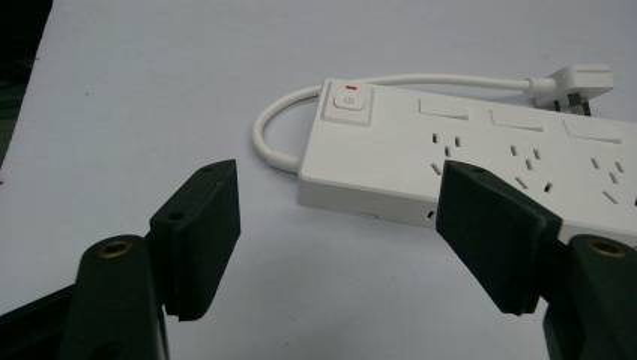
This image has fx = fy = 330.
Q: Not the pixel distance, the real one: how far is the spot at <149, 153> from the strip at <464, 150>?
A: Approx. 7.4 inches.
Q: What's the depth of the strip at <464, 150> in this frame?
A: Approx. 7.1 inches.
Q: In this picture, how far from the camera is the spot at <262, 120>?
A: Approx. 8.4 inches.
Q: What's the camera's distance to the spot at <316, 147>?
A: Approx. 7.0 inches.
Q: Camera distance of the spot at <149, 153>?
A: Approx. 7.9 inches.
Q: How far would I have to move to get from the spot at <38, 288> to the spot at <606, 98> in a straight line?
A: Approx. 15.3 inches.
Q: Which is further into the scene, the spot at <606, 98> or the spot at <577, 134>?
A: The spot at <606, 98>.
